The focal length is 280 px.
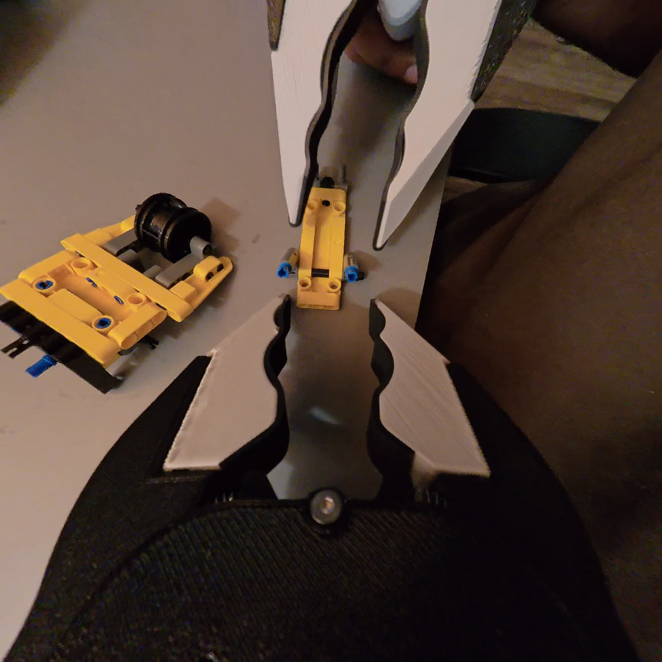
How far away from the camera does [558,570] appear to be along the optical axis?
0.05m

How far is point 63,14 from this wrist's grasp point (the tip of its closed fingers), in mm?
286

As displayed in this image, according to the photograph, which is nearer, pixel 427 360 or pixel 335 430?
pixel 427 360

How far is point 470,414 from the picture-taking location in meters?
0.07

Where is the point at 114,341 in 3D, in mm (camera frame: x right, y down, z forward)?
(-89, 4, 114)

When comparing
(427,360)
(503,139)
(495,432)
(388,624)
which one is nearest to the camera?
(388,624)

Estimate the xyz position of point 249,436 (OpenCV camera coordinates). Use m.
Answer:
(-0.020, 0.026, 0.069)

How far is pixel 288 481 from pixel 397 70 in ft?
0.75

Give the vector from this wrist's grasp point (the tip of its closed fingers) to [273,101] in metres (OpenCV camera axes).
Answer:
(-0.039, -0.139, 0.034)

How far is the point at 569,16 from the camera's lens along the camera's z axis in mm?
183

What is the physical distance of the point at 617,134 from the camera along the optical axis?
0.12 metres

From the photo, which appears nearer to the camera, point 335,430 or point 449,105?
point 449,105

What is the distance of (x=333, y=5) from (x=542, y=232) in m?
0.12

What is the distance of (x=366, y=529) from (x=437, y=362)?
59 mm

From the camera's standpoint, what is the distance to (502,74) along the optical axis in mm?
1188

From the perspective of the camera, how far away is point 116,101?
0.18m

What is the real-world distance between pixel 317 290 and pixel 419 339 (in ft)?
0.22

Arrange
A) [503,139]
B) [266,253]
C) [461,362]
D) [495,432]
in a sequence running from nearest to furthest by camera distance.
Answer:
[495,432] < [461,362] < [266,253] < [503,139]

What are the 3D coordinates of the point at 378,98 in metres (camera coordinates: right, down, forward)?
(0.032, -0.159, 0.190)

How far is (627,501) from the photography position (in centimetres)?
8.5

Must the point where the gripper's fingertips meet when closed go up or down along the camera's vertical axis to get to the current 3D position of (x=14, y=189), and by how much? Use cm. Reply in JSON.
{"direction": "up", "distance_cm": 6.9}

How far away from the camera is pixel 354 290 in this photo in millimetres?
158

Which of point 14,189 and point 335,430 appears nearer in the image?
point 335,430

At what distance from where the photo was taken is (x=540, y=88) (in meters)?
1.18

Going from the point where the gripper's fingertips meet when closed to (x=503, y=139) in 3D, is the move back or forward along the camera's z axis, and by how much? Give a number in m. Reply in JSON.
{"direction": "forward", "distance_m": 0.131}

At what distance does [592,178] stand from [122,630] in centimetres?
19.1

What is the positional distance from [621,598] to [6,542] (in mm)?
234
